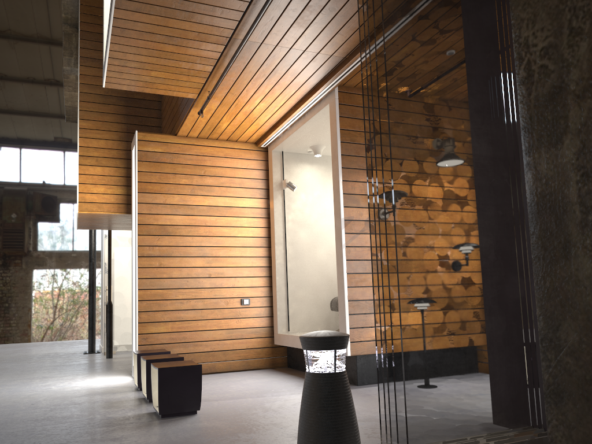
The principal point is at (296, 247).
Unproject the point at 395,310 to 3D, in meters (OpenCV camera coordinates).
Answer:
(0.48, 0.30, 2.45)

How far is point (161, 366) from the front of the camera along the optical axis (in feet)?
13.4

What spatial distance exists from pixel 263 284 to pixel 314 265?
743mm

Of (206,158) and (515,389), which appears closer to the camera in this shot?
(515,389)

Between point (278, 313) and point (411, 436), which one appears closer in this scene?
point (411, 436)

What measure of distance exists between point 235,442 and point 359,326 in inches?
84.9

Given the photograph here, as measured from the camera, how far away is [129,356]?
928cm

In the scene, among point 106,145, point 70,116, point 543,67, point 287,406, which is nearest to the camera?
point 543,67

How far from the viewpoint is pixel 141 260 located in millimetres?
6282

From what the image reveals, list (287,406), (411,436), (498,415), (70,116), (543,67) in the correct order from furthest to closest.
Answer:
1. (70,116)
2. (287,406)
3. (498,415)
4. (411,436)
5. (543,67)

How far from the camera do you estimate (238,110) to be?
5840mm

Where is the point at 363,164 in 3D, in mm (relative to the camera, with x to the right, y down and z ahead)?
(694, -857, 5277)

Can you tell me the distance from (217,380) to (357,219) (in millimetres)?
2502

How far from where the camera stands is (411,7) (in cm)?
261

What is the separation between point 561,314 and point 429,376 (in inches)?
73.0

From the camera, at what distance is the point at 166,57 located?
4.55m

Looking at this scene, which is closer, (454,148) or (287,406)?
(454,148)

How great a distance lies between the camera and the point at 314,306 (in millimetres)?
6919

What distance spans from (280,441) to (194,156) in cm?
443

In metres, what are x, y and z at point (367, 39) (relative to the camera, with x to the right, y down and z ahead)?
(0.38, -1.10, 2.69)

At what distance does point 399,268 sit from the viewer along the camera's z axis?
94.4 inches

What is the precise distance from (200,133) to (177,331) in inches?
99.6

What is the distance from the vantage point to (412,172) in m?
2.49
